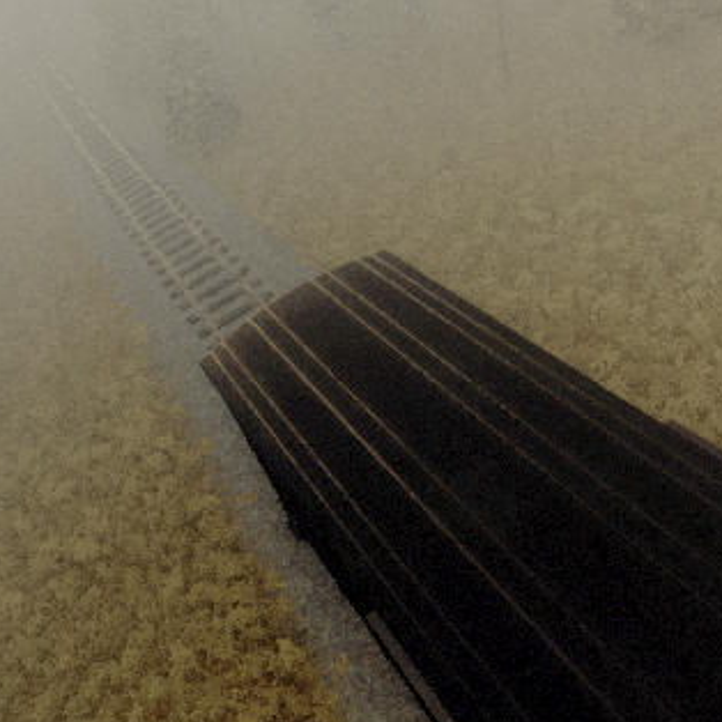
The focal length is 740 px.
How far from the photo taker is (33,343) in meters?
24.5

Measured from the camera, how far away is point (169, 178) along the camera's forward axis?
31.0 meters

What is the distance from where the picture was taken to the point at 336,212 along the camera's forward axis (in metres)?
25.0

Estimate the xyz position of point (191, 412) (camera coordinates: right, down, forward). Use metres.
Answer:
(-4.47, 1.37, 18.62)

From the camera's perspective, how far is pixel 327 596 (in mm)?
13246

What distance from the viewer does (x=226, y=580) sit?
1416 cm

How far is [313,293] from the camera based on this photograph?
1129 cm

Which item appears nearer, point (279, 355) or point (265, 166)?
point (279, 355)

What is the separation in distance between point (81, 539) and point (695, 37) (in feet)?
78.1

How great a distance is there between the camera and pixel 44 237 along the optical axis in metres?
32.2

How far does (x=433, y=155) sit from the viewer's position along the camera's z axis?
2555 cm

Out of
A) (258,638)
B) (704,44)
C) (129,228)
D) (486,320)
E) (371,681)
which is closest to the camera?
(486,320)

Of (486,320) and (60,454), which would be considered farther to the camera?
(60,454)

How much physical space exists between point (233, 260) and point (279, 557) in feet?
39.3

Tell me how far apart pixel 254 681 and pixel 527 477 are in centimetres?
797

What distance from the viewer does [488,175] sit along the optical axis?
23.6 meters

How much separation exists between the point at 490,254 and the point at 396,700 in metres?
11.9

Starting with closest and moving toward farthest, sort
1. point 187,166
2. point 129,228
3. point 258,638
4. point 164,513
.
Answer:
point 258,638 → point 164,513 → point 129,228 → point 187,166

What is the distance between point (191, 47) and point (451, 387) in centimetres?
3098

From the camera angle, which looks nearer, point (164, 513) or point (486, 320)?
point (486, 320)

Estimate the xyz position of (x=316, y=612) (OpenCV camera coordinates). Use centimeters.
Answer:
(-87, 459, 1305)

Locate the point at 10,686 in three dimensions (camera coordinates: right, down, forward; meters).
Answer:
(-7.22, 6.69, 13.79)

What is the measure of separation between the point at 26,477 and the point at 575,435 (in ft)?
52.8
